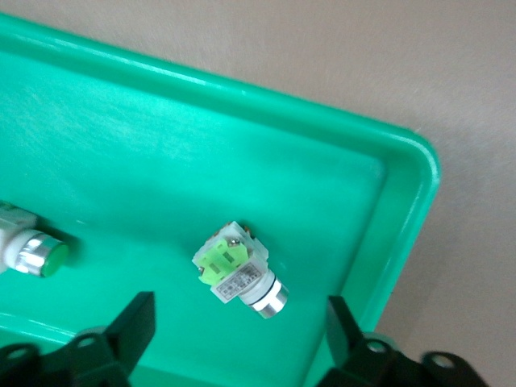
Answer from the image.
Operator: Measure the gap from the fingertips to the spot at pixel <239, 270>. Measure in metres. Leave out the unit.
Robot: 0.031
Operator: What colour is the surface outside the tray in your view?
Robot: Beige or greyish-brown.
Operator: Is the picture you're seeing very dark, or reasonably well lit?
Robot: Reasonably well lit.
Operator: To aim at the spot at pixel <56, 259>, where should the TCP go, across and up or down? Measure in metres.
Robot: left: 0.129; up: 0.016
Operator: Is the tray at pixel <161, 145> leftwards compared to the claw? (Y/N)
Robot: Y
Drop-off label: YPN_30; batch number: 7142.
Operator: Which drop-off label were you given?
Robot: The drop-off label I was given is YPN_30.
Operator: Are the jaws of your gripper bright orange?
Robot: No, they're black.
